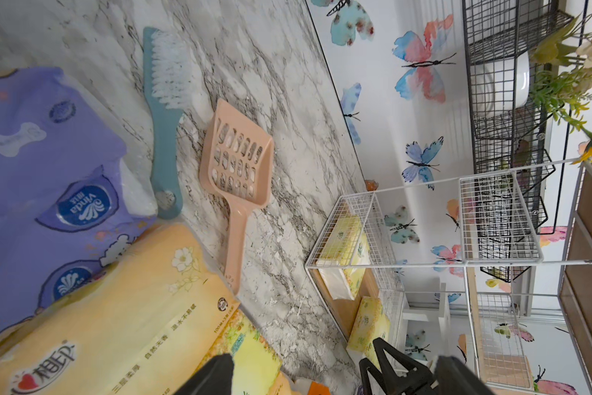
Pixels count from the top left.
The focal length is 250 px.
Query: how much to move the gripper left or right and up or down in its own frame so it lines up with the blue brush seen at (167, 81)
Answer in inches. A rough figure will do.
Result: 6 inches to the left, 4 inches up.
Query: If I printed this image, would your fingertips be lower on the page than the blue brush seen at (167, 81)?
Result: Yes.
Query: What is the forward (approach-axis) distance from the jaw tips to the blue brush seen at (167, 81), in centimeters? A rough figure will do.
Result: ~20 centimeters.
